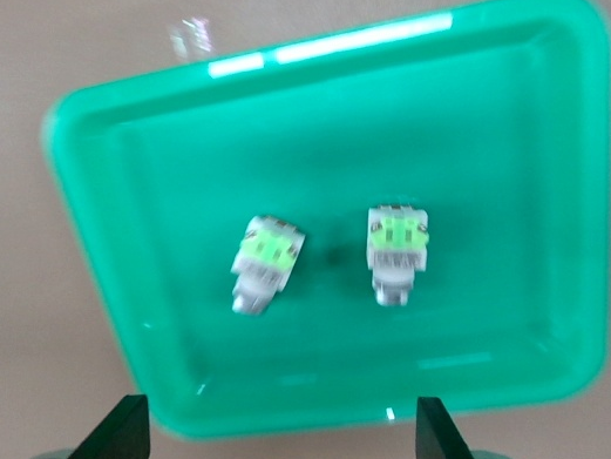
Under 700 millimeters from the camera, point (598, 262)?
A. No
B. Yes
B. Yes
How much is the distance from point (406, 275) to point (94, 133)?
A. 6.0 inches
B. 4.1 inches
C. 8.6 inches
C. 8.6 inches
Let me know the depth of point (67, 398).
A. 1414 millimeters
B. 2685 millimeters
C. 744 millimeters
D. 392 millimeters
D. 392 millimeters
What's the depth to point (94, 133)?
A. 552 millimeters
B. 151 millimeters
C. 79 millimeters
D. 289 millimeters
D. 289 millimeters
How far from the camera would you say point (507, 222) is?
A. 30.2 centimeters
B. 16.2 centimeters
A. 30.2 centimeters
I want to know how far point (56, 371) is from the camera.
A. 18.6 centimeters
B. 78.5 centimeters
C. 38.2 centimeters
C. 38.2 centimeters
